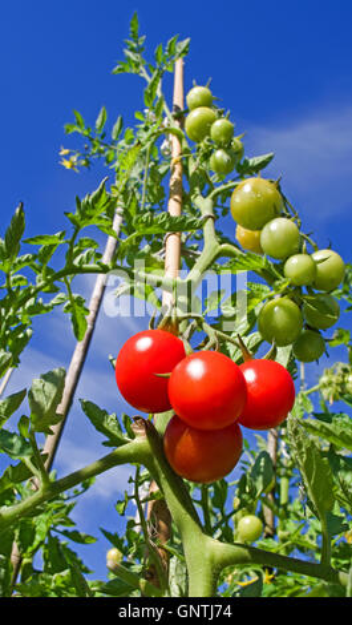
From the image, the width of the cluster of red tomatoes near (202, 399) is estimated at 12.5 cm.
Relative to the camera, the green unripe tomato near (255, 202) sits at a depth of 75.0 cm.
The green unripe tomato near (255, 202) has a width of 4.6 cm.
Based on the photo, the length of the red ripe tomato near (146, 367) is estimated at 6.1 cm.
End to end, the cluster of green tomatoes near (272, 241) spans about 27.3 cm.
